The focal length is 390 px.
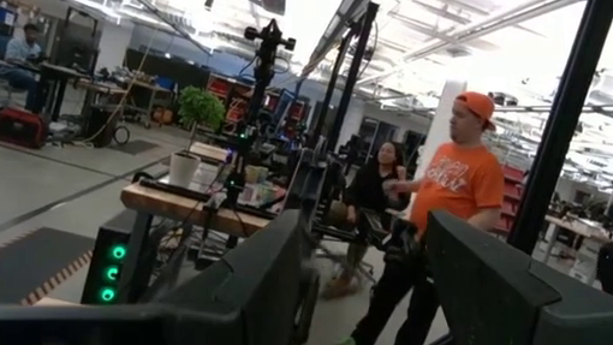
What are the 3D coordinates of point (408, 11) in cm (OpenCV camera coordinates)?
(123.4, -195.6, 458.2)

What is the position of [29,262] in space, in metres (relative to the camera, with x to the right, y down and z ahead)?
(-1.699, 0.553, 2.513)

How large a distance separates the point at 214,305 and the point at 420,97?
228.92 inches

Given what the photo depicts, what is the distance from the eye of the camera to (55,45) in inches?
210.39

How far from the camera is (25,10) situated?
5.377m

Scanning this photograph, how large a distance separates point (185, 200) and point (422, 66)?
4.540 m

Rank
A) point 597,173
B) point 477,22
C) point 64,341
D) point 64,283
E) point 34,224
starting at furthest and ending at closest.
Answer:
point 597,173
point 477,22
point 34,224
point 64,283
point 64,341

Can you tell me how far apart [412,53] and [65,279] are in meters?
4.732

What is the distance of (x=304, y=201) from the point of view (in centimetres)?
50.9

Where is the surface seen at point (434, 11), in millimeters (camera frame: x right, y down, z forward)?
(1483, -1865, 4344)

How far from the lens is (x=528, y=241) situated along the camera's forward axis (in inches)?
24.39

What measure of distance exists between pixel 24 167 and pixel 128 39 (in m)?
2.506

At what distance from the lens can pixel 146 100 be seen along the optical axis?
5.853 meters

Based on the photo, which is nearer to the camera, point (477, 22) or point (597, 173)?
point (477, 22)

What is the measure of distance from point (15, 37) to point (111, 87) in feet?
4.418

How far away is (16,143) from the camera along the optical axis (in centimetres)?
489.4

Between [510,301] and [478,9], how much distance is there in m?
4.657

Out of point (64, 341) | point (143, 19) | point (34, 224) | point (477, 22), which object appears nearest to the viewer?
point (64, 341)

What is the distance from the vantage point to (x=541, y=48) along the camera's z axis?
167.30 inches

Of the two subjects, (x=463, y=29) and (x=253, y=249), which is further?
(x=463, y=29)

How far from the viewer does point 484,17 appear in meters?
3.967

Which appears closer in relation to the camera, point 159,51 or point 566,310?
point 566,310

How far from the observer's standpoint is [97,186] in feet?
13.516
